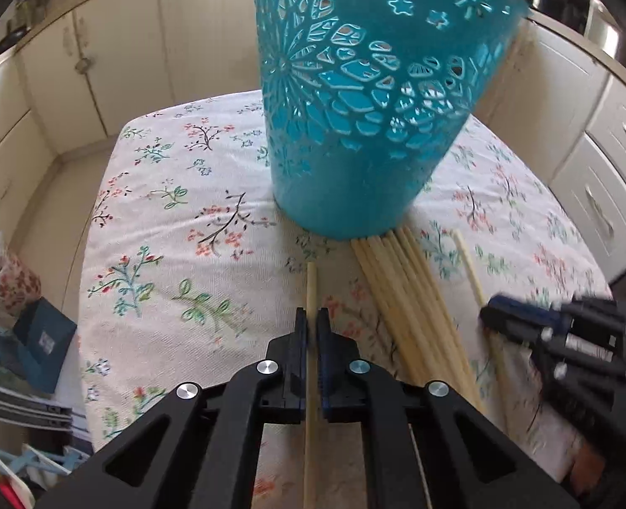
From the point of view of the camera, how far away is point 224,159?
0.624 ft

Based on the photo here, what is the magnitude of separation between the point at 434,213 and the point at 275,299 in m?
0.14

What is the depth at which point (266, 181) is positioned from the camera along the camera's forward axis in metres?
0.18

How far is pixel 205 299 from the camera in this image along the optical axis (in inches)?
5.08

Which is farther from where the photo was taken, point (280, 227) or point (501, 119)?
point (501, 119)

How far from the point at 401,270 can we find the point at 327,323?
0.222 feet

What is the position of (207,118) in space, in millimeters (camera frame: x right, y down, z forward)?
(-108, -140, 223)

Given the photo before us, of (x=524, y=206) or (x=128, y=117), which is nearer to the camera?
(x=524, y=206)

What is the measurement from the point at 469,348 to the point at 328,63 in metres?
0.16

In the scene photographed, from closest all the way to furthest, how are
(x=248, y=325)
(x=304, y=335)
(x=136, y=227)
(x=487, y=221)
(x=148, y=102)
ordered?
(x=304, y=335) < (x=248, y=325) < (x=136, y=227) < (x=487, y=221) < (x=148, y=102)

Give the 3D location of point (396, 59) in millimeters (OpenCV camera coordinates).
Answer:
(27, -60, 60)

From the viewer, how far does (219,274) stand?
0.450 ft

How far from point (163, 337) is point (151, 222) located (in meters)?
0.08

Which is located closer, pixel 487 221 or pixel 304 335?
pixel 304 335

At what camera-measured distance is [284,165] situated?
0.428 ft

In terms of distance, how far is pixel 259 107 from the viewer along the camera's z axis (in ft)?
0.79

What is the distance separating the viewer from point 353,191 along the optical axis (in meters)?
0.12

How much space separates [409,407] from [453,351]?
0.07m

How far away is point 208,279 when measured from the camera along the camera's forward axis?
0.442 feet

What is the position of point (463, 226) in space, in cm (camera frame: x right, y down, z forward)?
(11.9, -2.2, 18.0)

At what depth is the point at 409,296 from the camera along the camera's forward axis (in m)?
0.14

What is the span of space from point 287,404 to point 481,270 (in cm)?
16.1

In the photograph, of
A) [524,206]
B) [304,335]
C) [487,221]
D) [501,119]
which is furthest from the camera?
[501,119]
